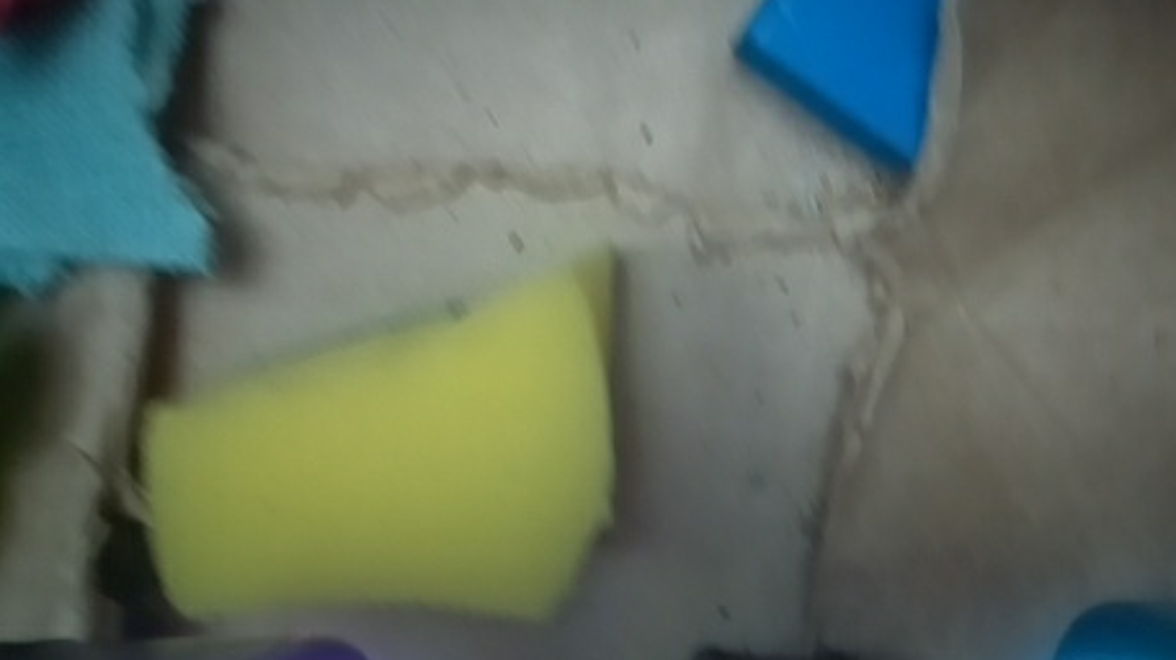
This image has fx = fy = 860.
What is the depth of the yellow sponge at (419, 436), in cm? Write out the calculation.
Physical span ≈ 5.4 cm
Edges: (145, 436), (609, 436)
Span in the image = 609 - 145 = 464 px
Depth = focal length * physical span / span in the image = 860 * 5.4 / 464 = 10.0 cm
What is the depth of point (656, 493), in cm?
13.5
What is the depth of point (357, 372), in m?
0.10
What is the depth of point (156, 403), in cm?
12.2
